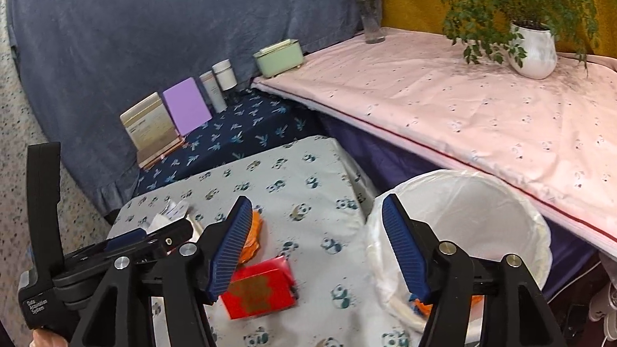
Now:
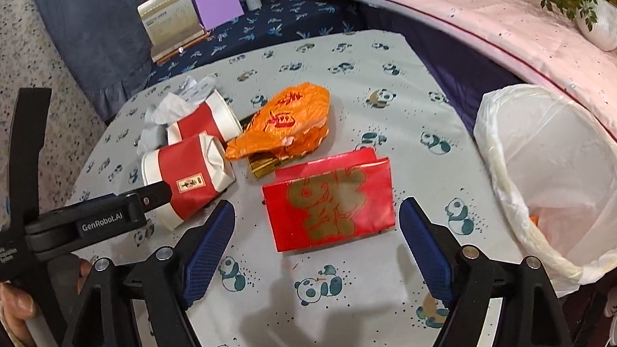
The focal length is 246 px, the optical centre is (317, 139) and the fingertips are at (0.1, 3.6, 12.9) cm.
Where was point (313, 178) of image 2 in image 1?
[245, 279]
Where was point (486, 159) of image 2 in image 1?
[367, 253]
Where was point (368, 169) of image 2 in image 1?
[273, 273]
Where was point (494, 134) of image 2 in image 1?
[374, 235]
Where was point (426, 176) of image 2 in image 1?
[320, 271]
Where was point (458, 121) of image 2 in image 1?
[355, 222]
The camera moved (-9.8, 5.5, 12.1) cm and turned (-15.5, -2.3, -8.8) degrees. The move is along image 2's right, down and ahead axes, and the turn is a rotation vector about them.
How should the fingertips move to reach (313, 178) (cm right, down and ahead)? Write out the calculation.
In image 1: (245, 279)
Lens distortion: too large to triangulate
Depth by eye ≈ 16.1 cm
Right of the camera = (x - centre x) × depth / focal length = (313 - 317) × 16.1 / 246 = -0.3 cm
Down from the camera = (y - centre y) × depth / focal length = (178 - 139) × 16.1 / 246 = 2.6 cm
From the fingertips = (right, down, depth) - fingertips = (-0.3, 2.6, 16.1) - (0.1, 3.6, 12.9) = (-0.4, -1.0, 3.2) cm
Between the fingers? no
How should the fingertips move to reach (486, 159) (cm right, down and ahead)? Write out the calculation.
In image 1: (367, 253)
Lens distortion: too large to triangulate
Depth by eye ≈ 18.5 cm
Right of the camera ≈ 15.5 cm
Down from the camera ≈ 1.8 cm
From the fingertips = (right, down, depth) - fingertips = (15.5, 1.8, 18.5) - (0.1, 3.6, 12.9) = (15.4, -1.8, 5.6) cm
Between the fingers? no
